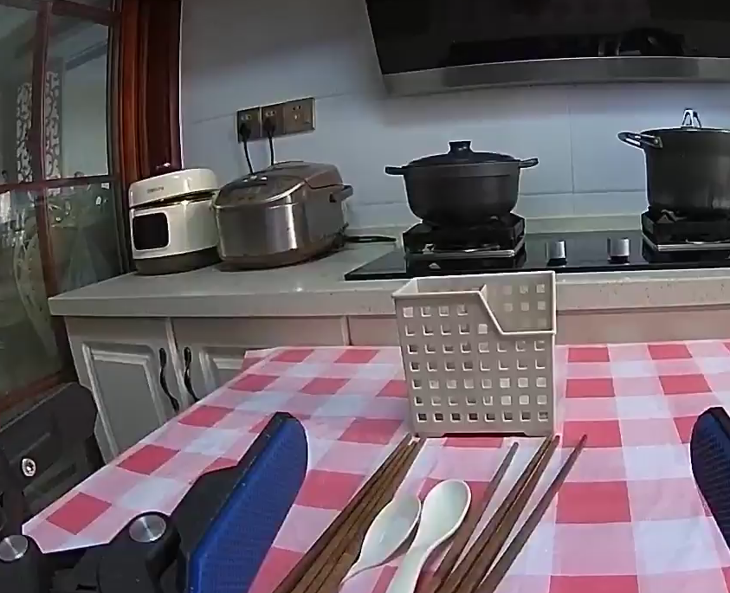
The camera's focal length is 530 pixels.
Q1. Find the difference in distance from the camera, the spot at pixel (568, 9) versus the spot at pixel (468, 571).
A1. approx. 65.7 cm

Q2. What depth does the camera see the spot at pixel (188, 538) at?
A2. approx. 8.2 cm

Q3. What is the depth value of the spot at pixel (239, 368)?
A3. approx. 96.3 cm

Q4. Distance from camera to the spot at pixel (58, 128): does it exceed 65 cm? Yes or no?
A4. yes

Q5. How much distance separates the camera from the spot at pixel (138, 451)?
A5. approx. 56.3 cm

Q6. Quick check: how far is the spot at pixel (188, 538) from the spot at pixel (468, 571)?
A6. approx. 28.6 cm

